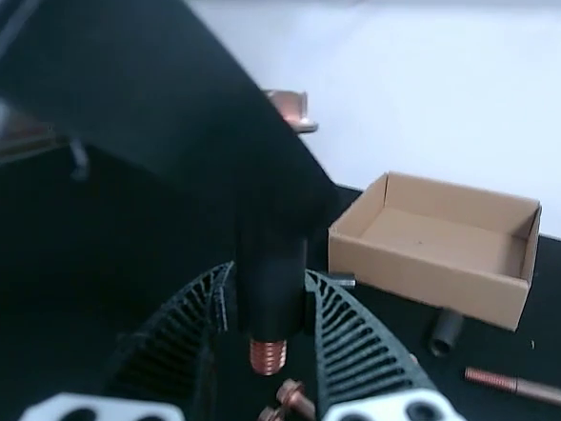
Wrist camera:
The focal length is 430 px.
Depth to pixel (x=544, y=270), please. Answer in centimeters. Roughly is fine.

30 centimeters.

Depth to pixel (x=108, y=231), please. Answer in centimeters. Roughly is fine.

36 centimeters.

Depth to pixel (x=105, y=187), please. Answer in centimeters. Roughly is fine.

44 centimeters.

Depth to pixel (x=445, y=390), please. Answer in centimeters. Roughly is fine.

21 centimeters.

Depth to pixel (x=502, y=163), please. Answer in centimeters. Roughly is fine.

34 centimeters.

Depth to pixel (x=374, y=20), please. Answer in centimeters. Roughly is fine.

34 centimeters.

